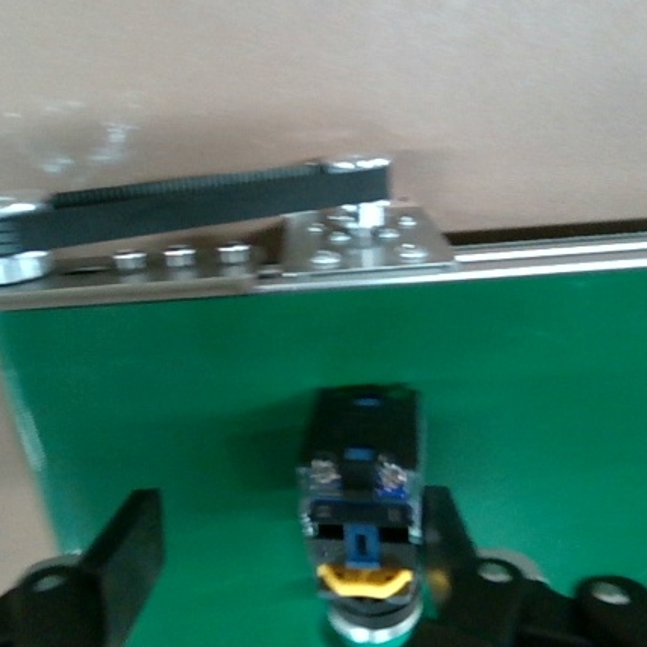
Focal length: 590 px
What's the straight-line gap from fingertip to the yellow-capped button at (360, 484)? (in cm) The gap is 2.5cm.
